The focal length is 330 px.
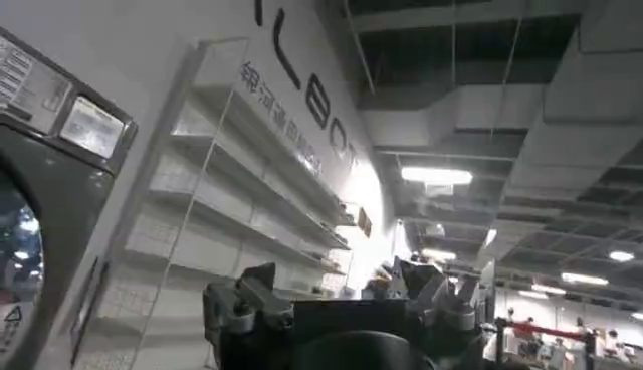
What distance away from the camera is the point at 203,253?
2.315 meters

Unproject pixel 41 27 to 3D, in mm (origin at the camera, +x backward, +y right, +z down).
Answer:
(-1291, -1110, -640)

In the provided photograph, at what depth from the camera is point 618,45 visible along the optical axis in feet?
9.841

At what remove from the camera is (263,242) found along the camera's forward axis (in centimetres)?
280.3

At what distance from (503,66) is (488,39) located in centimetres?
46.1

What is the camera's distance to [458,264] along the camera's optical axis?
812.5 cm

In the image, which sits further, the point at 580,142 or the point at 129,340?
the point at 580,142

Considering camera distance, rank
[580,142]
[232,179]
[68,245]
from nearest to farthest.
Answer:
1. [68,245]
2. [232,179]
3. [580,142]

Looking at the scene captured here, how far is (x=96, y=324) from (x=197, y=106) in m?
1.268

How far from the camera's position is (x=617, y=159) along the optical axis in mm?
4534

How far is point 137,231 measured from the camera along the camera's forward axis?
1724mm

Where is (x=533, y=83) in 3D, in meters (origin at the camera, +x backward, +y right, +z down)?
(-4.218, 2.669, -1.375)

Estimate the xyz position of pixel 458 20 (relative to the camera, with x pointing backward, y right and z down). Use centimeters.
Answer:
(-355.1, 143.3, -183.6)

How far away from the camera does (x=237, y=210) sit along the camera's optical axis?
2.682 meters

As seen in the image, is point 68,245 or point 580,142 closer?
point 68,245

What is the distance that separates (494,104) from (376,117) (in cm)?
170.6

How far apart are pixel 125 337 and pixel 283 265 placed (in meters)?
1.822

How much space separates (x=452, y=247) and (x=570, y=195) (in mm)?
3083

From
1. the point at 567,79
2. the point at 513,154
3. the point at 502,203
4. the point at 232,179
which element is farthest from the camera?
the point at 502,203

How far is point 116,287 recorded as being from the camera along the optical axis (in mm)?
1618

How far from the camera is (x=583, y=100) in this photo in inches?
147.18

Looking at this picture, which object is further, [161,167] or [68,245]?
[161,167]

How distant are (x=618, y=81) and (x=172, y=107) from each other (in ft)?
13.763
